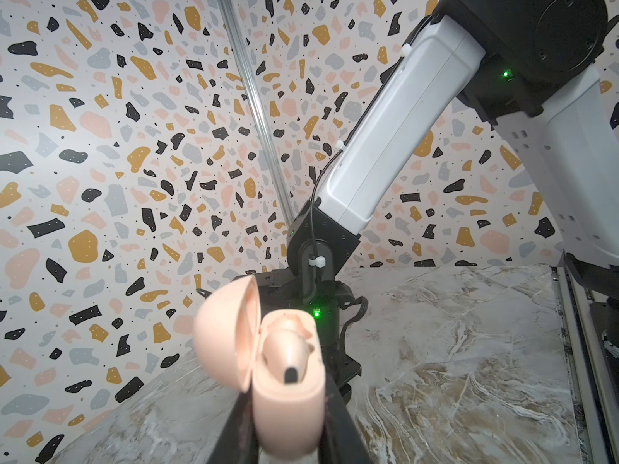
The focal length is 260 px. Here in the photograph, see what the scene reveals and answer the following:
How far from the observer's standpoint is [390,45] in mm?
704

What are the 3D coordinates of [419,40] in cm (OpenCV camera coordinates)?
(9.1, -15.1, 23.8)

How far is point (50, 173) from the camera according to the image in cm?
48.9

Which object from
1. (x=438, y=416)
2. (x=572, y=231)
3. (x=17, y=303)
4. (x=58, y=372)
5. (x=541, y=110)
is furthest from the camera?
(x=58, y=372)

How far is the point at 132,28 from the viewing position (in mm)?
636

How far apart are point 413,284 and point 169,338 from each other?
637 mm

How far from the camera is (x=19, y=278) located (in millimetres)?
441

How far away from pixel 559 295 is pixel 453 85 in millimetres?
460

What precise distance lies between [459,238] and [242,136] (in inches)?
28.38

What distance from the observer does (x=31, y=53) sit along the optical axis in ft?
1.58

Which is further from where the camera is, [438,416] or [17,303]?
[17,303]

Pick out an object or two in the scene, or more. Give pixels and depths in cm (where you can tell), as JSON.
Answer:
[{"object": "pink case", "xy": [288, 405], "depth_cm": 6.3}, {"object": "seated earbud", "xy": [284, 345]}, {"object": "lid", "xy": [223, 331], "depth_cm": 6.9}]

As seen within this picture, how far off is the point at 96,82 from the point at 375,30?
2.237ft

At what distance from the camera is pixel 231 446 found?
61mm

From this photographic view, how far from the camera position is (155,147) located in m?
0.66

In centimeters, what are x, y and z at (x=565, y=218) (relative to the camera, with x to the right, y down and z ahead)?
(27.8, -1.3, 31.3)

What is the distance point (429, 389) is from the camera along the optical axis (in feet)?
1.24

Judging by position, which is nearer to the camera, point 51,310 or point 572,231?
point 572,231
